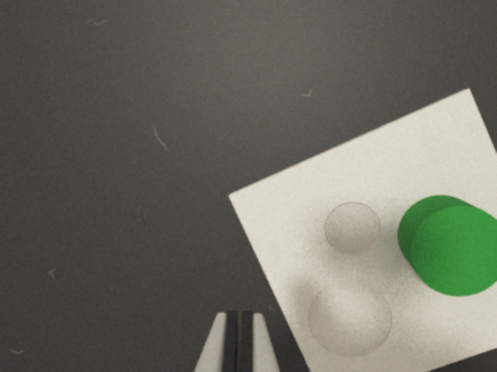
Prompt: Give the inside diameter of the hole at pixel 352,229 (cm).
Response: 2.8

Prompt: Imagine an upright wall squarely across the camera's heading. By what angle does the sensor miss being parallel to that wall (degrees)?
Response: 79

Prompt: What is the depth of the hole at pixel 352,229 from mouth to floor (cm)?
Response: 0.6

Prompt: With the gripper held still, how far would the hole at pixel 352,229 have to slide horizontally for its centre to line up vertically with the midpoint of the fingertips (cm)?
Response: 3.9

